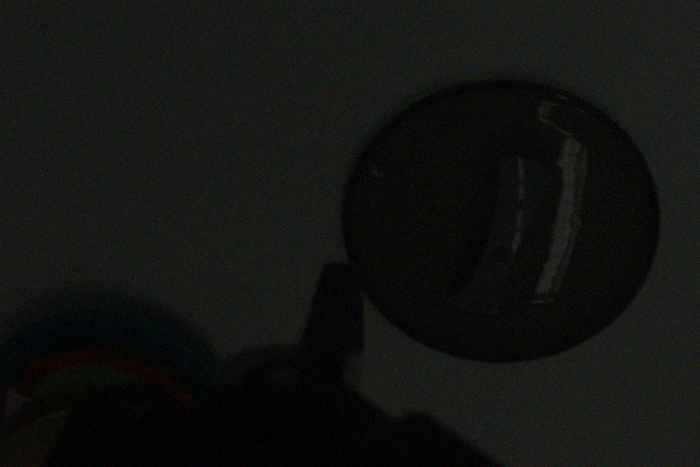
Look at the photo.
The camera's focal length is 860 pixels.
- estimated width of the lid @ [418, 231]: 0.11 m
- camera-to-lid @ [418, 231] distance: 0.31 m
